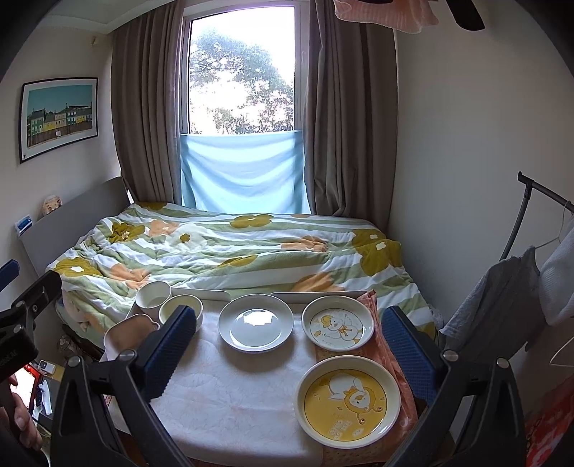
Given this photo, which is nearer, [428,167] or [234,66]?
[428,167]

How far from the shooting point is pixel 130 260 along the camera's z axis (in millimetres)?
1003

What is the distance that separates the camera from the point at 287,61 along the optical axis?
1.246m

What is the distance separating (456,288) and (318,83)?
4.596 feet

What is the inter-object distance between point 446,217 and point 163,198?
1.976 meters

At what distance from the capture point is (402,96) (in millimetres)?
1059

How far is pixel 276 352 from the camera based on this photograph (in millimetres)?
450

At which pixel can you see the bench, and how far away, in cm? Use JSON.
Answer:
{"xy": [230, 406], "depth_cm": 32.7}

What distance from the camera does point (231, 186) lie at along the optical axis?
5.582ft

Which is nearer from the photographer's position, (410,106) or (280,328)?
(280,328)

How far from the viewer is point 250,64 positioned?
1253 millimetres

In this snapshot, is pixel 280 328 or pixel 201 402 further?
pixel 280 328

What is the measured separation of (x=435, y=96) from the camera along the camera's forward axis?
0.739 m

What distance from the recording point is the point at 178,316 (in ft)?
0.318

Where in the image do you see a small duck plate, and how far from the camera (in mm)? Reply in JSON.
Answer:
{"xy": [338, 322], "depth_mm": 522}

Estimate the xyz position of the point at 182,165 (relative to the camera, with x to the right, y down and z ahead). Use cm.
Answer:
(-88.1, -67.1, 160.9)

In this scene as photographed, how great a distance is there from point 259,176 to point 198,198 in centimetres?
56.8

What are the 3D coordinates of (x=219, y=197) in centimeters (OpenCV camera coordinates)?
(-56.7, -39.2, 173.3)

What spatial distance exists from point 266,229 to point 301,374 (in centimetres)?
99.1

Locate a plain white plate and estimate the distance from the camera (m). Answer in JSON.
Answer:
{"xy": [255, 322], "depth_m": 0.526}

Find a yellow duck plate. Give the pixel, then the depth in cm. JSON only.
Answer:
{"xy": [347, 400], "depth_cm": 33.2}
